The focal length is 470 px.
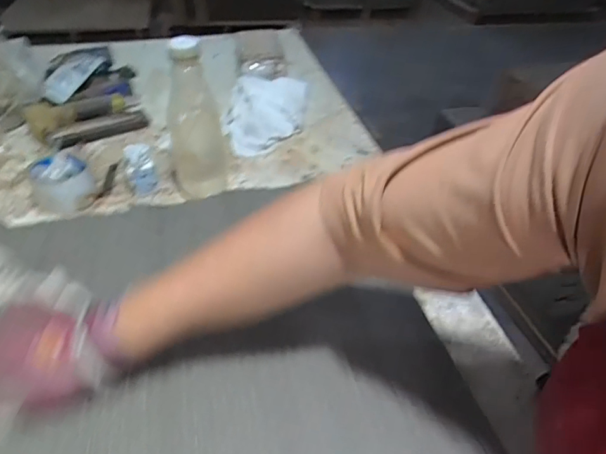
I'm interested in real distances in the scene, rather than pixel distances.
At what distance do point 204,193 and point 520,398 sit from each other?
20.34 inches

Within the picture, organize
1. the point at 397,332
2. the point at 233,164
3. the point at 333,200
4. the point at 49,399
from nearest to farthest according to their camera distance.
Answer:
the point at 333,200 → the point at 49,399 → the point at 397,332 → the point at 233,164

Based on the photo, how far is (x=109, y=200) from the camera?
0.727 meters

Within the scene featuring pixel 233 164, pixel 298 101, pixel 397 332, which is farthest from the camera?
pixel 298 101

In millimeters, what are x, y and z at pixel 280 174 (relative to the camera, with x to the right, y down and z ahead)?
(-37, -87, 774)

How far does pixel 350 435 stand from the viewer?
353 mm

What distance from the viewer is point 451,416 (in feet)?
1.185

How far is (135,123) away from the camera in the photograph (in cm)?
87.0

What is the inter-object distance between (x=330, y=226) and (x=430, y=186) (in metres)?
0.081

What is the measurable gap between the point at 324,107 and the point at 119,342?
0.697 meters

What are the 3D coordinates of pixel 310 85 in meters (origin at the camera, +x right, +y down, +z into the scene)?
(0.016, -0.289, 0.961)

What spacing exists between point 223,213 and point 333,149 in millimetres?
357

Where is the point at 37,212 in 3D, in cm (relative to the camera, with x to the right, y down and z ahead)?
(-38.9, -2.2, 68.8)

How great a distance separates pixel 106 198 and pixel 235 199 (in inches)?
10.39

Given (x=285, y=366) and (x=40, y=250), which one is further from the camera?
(x=40, y=250)

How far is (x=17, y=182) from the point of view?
751 millimetres

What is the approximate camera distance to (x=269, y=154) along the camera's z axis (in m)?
0.828

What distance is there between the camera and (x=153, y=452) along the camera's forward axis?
1.094ft

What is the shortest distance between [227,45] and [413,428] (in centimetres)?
103.2

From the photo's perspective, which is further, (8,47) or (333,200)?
(8,47)

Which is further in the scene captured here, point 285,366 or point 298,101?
point 298,101

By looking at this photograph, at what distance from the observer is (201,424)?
0.352 meters

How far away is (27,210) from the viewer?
0.698 m
